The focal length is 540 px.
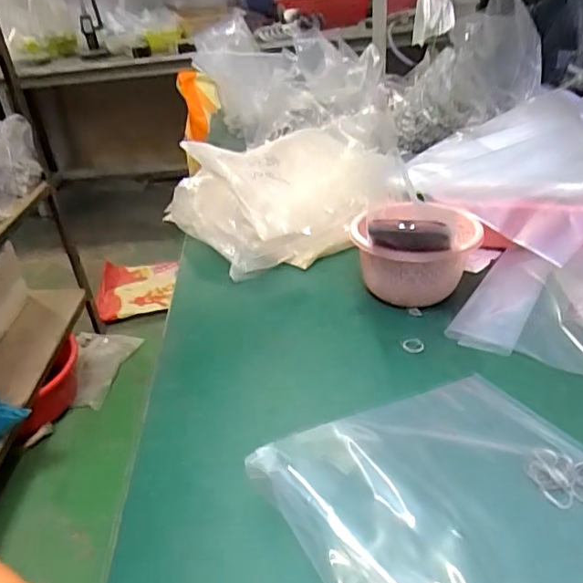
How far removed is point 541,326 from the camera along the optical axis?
0.60 m

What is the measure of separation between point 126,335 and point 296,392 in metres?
1.46

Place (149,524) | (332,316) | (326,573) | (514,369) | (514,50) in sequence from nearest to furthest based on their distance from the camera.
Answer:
(326,573)
(149,524)
(514,369)
(332,316)
(514,50)

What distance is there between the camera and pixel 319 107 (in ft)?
3.73

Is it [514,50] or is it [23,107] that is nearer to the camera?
[514,50]

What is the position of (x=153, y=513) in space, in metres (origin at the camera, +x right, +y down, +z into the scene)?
(-0.112, 0.180, 0.414)

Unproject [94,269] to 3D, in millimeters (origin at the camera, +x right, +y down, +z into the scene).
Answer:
(-811, -87, 2169)

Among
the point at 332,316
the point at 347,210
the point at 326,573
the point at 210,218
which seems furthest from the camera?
the point at 210,218

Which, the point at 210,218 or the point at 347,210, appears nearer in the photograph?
the point at 347,210

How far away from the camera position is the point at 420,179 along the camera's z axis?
28.11 inches

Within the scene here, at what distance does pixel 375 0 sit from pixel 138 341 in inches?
53.10

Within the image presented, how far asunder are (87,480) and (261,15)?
1.98m

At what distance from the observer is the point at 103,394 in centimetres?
158.1

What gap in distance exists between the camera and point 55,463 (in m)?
1.37

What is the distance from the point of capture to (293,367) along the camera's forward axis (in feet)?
1.88

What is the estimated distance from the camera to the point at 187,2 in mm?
2333

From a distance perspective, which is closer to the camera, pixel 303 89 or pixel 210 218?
pixel 210 218

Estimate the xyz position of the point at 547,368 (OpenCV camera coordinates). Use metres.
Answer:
(0.255, 0.078, 0.549)

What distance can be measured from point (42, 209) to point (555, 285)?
253.1cm

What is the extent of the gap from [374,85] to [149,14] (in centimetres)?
156.6

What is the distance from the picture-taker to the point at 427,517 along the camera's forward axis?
0.40 metres

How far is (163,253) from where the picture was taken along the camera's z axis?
254.5 centimetres

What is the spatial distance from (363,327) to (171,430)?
0.814ft
